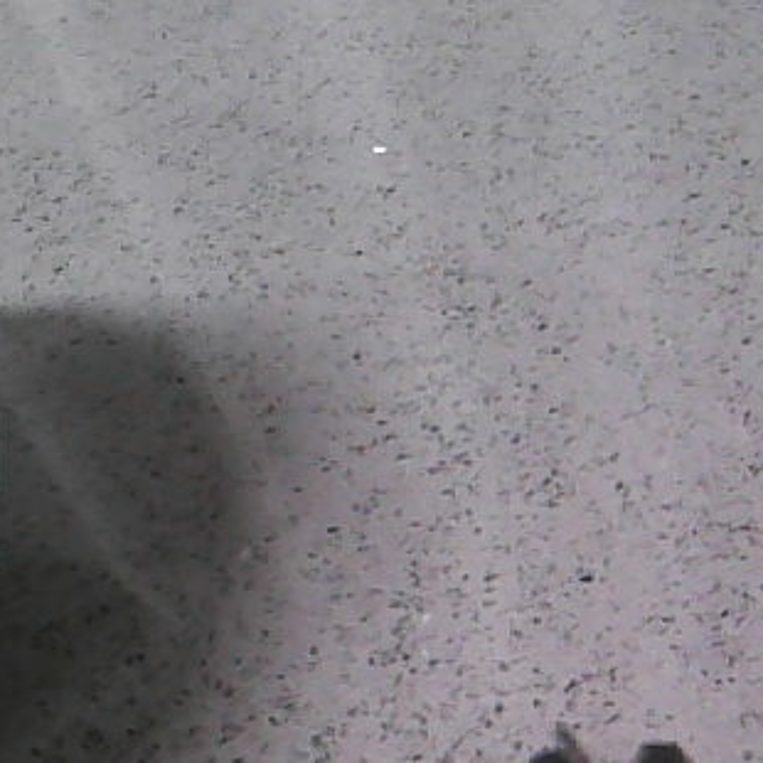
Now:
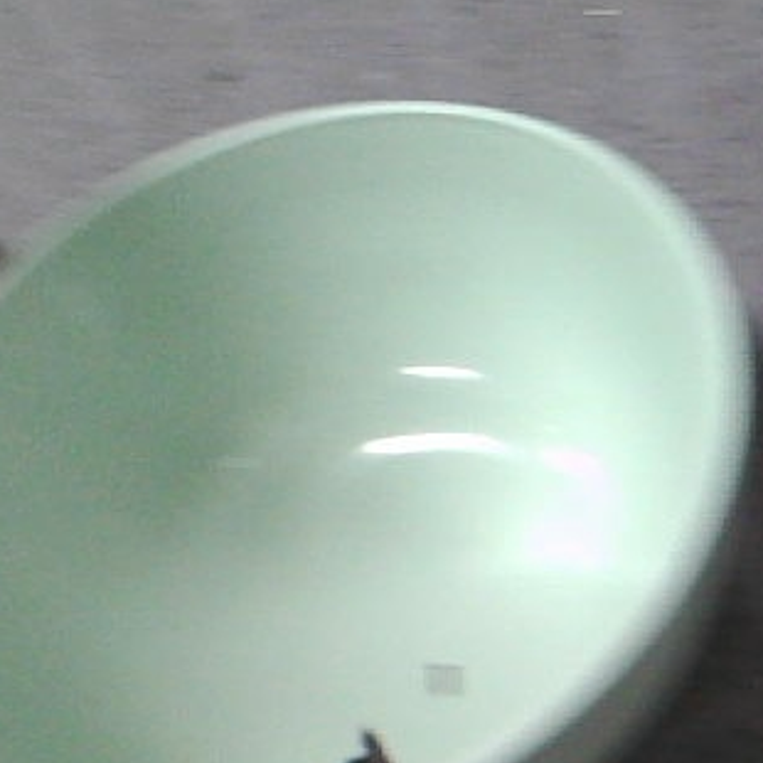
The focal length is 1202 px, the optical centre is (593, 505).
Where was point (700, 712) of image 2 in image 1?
[44, 716]
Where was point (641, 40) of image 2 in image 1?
[28, 67]
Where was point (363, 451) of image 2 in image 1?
out of view
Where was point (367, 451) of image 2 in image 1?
out of view
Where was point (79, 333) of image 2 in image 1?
out of view
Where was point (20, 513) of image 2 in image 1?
out of view
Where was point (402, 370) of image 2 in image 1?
out of view
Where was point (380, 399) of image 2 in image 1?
out of view
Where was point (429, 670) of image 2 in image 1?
out of view
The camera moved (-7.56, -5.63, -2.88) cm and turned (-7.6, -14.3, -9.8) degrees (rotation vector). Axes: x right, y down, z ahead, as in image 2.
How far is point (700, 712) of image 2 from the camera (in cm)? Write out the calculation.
Match in image 1: (44, 716)
Lens distortion: small
Corrected for the turn = (44, 716) rotated by (7.6, 14.3, 9.8) degrees = (366, 481)
Parallax in x = 366 − 700 = -334 px
Pixels from centre = 366 − 593 = -227 px
Depth = (focal length × move right − pixels from centre × move ahead) / parallax = (1202 × (-7.56) − (-227) × (-2.88)) / (-334) = (-9087.12 − 653.76) / (-334) = -9740.88 / (-334) = 29.2 cm
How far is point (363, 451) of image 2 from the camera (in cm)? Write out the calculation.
Match in image 1: out of view, so can't triangulate
Depth by eye ≈ 34.4 cm
